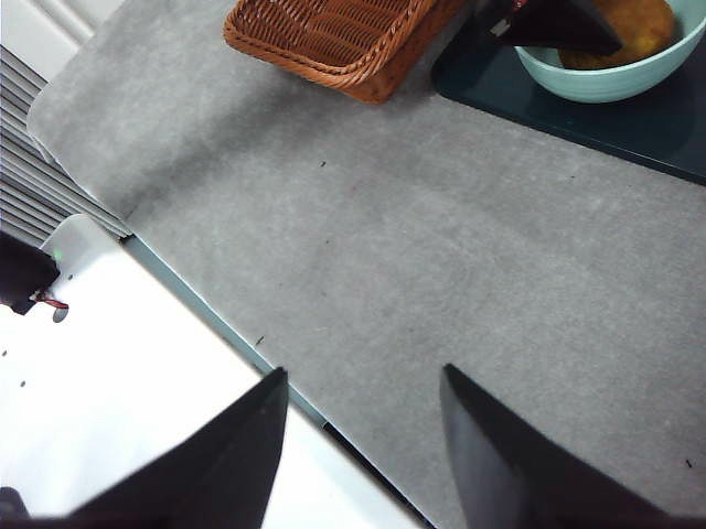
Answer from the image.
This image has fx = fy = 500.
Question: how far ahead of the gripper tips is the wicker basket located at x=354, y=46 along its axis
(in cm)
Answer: 39.4

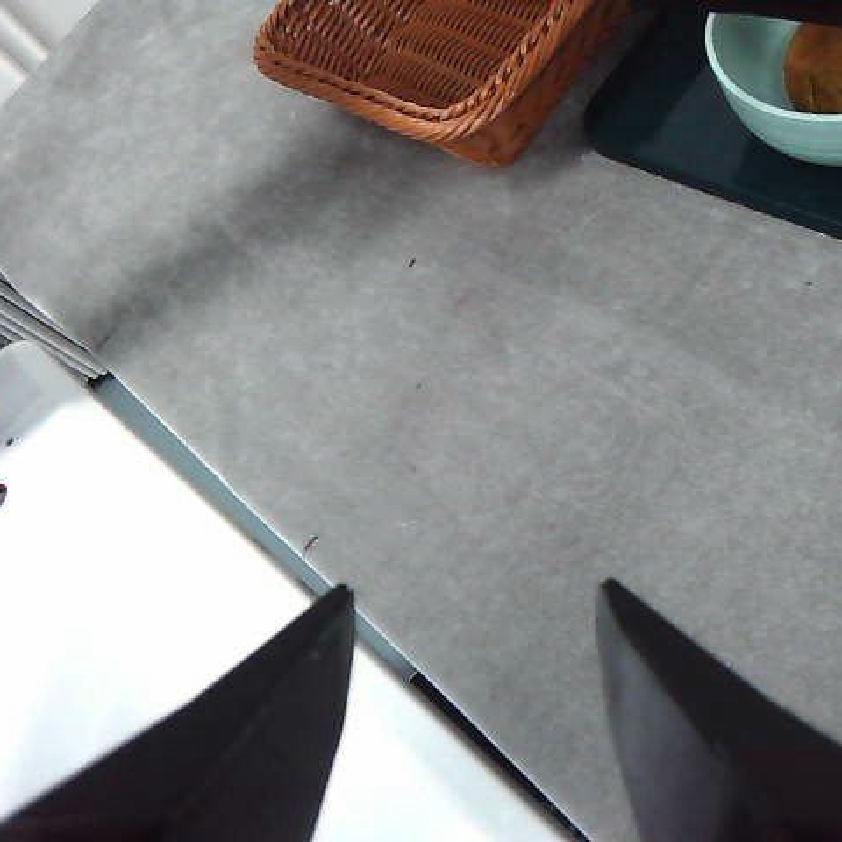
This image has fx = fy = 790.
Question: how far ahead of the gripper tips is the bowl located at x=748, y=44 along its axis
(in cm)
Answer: 27.8

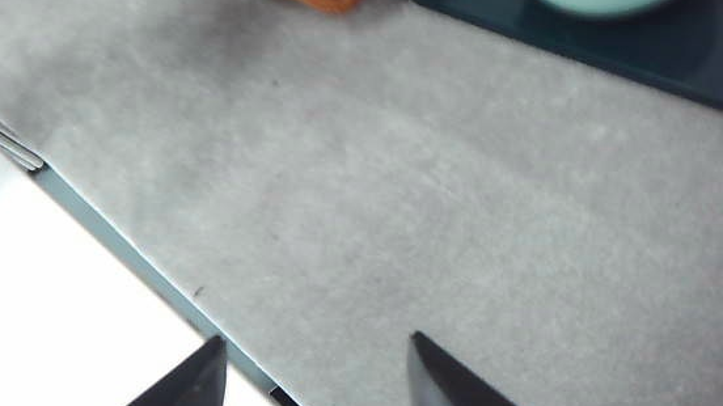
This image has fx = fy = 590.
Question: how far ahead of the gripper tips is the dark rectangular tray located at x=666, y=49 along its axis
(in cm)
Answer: 22.6

